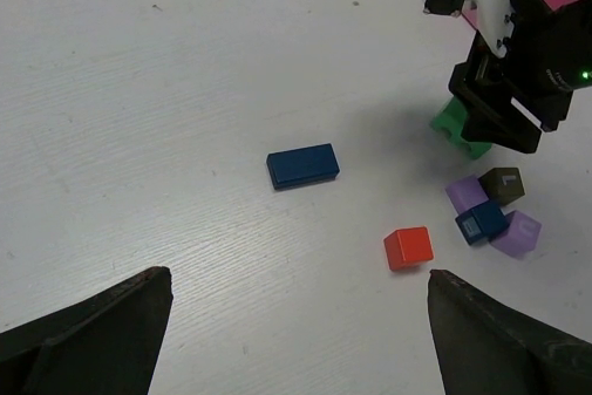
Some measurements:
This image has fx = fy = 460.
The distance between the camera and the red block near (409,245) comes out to 39 cm.
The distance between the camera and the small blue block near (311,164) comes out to 41 cm.
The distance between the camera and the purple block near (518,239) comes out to 42 cm.
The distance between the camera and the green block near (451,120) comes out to 44 cm.
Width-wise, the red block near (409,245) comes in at 4 cm.
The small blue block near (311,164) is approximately 3 cm in width.
